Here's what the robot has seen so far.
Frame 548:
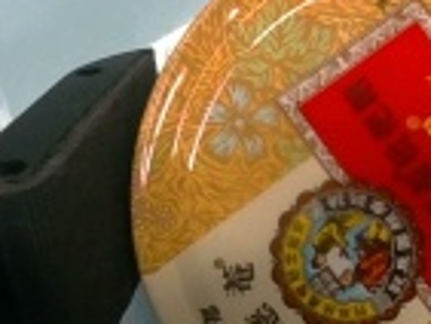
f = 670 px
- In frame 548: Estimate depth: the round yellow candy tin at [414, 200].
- Estimated at 70 mm.
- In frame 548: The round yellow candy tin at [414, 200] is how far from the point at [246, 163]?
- Best guess: 19 mm.
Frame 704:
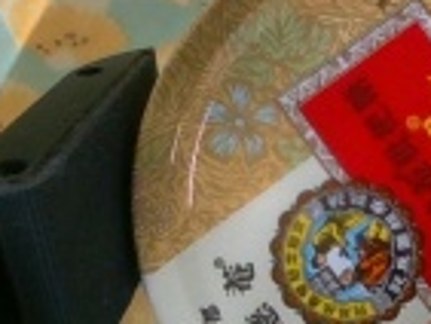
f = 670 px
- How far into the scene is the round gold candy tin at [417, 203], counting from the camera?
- It's about 69 mm away.
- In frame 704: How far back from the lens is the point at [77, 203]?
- About 75 mm.
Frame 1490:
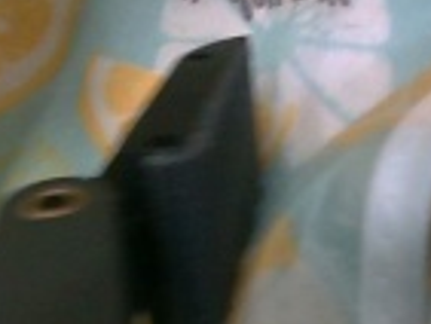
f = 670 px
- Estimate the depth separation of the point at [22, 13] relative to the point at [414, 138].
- It's 28 mm farther away.
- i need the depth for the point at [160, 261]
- 79 mm.
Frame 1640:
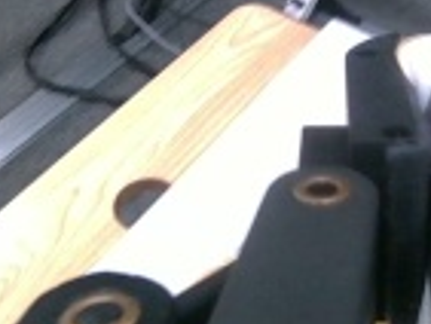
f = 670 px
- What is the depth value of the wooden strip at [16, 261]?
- Somewhere near 501 mm.
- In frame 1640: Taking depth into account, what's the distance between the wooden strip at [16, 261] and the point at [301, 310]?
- Around 464 mm.
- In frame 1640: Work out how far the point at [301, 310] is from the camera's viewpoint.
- I'd estimate 62 mm.
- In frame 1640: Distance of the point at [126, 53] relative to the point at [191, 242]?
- My estimate is 1142 mm.
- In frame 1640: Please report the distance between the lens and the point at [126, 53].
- The point at [126, 53] sits about 1551 mm away.
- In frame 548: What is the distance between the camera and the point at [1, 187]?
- 66 mm or so.
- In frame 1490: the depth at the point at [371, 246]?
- Approximately 85 mm.
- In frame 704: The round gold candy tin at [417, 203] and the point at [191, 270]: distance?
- I get 25 mm.
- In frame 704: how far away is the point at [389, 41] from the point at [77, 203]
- My estimate is 38 mm.
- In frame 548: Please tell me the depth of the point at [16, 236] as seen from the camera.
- I'd say 66 mm.
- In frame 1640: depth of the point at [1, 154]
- About 1375 mm from the camera.
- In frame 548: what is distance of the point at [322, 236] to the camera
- About 71 mm.
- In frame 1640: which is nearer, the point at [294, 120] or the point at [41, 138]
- The point at [294, 120] is closest.
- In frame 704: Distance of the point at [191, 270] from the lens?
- 74 mm, roughly.
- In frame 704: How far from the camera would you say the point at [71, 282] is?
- It's about 74 mm away.
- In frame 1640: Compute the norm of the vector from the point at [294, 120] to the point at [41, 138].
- Looks like 944 mm.
